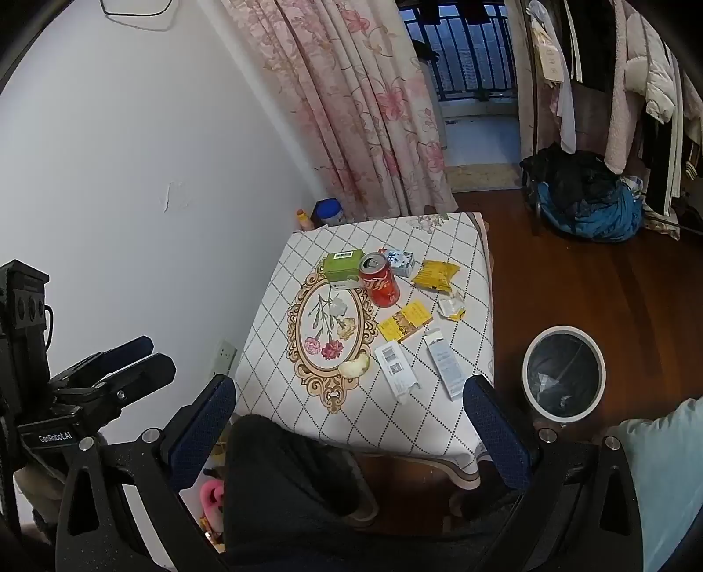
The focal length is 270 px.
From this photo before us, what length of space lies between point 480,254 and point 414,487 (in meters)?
0.705

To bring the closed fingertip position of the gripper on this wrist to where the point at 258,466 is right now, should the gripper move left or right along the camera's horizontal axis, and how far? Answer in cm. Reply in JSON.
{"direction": "left", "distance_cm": 16.0}

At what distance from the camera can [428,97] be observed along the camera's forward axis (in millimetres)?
859

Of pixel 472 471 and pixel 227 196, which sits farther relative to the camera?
pixel 227 196

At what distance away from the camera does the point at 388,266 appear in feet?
1.648

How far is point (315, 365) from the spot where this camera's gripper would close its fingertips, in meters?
0.448

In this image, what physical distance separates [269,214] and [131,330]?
2.648ft

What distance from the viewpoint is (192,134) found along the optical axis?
29.10 inches

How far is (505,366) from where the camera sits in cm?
79.8

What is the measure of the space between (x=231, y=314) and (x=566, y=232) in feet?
5.029

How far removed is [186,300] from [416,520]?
101.8cm

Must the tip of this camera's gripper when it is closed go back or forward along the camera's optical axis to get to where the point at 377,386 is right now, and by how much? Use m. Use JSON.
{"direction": "forward", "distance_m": 0.358}

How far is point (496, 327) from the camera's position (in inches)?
34.93

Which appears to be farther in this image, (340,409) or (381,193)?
(381,193)

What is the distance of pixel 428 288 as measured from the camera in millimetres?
565

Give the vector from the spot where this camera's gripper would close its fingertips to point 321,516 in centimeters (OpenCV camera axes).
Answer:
(-4.7, 31.9, 21.0)

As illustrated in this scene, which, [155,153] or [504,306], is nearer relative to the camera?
[155,153]

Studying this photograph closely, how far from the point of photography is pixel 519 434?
2.86 inches

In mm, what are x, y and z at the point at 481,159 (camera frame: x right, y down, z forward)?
(886, -937, 1488)

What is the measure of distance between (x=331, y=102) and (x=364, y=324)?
2.862 ft

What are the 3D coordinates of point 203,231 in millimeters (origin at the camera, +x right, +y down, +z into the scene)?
(-517, -242, 844)

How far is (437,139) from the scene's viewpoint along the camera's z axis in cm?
100.6

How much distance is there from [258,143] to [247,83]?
0.357 meters

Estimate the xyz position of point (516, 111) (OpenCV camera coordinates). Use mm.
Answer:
(1588, -1782, 1746)

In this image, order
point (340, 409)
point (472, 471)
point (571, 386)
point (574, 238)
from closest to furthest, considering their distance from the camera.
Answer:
1. point (472, 471)
2. point (340, 409)
3. point (571, 386)
4. point (574, 238)

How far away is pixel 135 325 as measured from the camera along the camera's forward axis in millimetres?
597

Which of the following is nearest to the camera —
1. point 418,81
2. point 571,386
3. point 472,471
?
point 472,471
